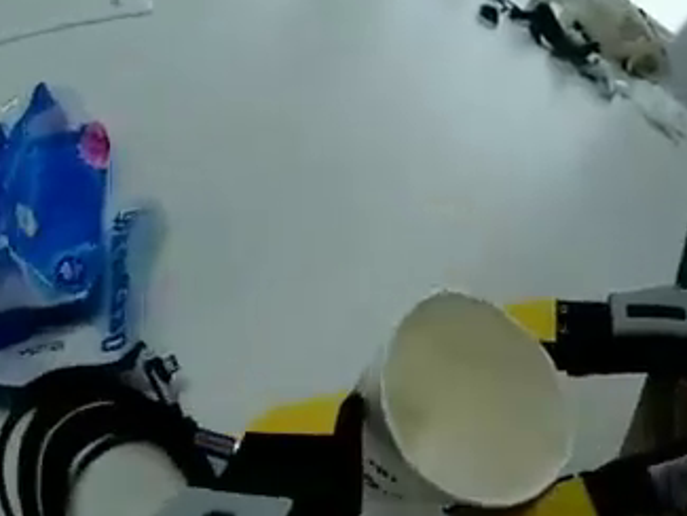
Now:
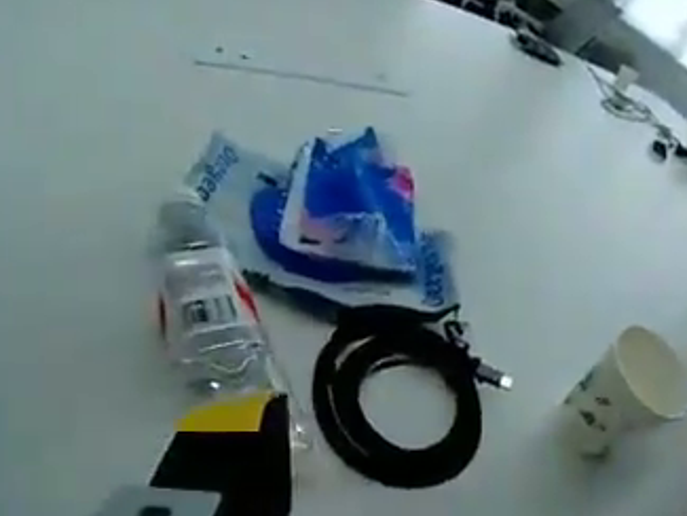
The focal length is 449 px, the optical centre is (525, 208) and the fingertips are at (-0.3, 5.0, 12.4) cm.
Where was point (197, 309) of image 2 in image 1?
out of view
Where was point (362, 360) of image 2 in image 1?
[56, 463]
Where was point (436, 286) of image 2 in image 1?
[120, 311]
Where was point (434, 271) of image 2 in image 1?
[120, 284]
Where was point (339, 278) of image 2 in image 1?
[15, 338]
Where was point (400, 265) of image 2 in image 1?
[61, 297]
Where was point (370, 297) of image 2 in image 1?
[42, 360]
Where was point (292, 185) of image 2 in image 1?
out of view
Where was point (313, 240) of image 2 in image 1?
out of view
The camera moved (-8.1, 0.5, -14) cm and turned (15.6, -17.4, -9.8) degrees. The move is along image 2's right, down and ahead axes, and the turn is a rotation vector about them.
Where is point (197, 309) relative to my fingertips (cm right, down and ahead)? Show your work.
Same point in image 1: out of view, so can't triangulate
Estimated depth ~ 16.1 cm
Right of the camera ~ -15.0 cm
Down from the camera ~ 4.7 cm
From the fingertips = (right, down, depth) - fingertips = (-15.0, 4.7, 16.1) - (-0.3, 5.0, 12.4) = (-14.7, -0.3, 3.7) cm
Between the fingers? no
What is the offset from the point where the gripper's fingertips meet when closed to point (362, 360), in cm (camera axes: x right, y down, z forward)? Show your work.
Same point in image 1: (56, 463)
Lens distortion: too large to triangulate
Estimated depth ~ 24.8 cm
Right of the camera ~ -9.9 cm
Down from the camera ~ 9.2 cm
From the fingertips = (right, down, depth) - fingertips = (-9.9, 9.2, 24.8) - (-0.3, 5.0, 12.4) = (-9.6, 4.2, 12.4) cm
Between the fingers? no
